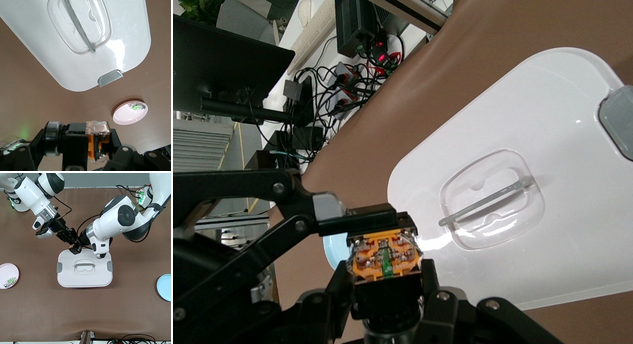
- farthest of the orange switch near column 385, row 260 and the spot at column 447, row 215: The spot at column 447, row 215
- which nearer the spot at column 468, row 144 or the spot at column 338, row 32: The spot at column 468, row 144
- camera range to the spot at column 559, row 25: 0.41 metres
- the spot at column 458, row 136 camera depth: 0.36 metres
